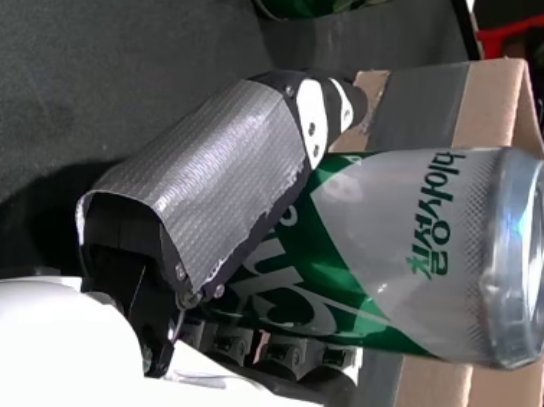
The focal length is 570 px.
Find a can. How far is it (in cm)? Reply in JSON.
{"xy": [420, 242], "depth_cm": 13.0}
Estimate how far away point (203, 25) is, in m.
0.23
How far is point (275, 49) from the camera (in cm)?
27.4
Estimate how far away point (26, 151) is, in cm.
16.7
